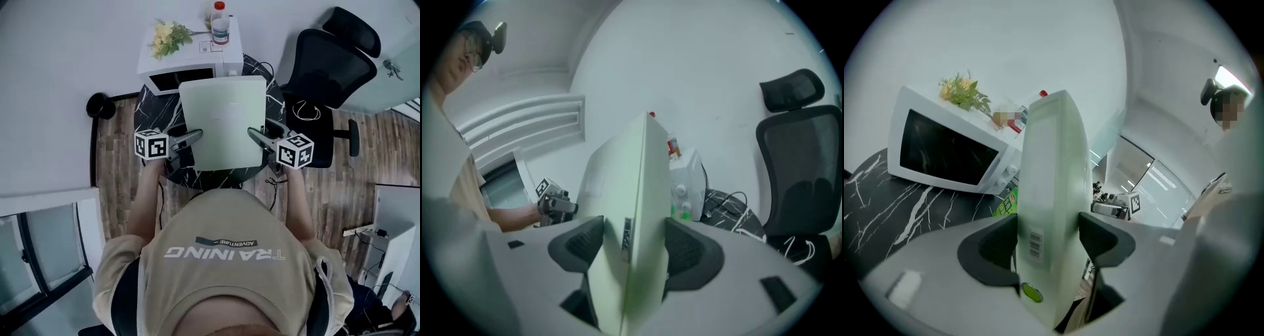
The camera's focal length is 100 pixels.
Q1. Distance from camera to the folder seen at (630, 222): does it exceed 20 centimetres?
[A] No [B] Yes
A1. [A] No

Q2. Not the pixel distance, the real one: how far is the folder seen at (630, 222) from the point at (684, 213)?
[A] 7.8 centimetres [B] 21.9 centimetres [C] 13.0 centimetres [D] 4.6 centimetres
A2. [B] 21.9 centimetres

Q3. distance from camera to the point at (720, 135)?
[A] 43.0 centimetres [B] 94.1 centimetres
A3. [A] 43.0 centimetres

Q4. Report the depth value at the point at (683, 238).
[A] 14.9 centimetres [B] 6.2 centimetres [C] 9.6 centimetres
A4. [B] 6.2 centimetres

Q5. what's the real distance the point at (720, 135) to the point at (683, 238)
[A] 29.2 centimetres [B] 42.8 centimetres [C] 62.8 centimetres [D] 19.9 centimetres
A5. [C] 62.8 centimetres

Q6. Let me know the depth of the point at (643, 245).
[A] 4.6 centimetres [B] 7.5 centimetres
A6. [B] 7.5 centimetres

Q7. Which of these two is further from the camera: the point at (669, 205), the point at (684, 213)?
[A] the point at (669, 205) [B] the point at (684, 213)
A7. [B] the point at (684, 213)

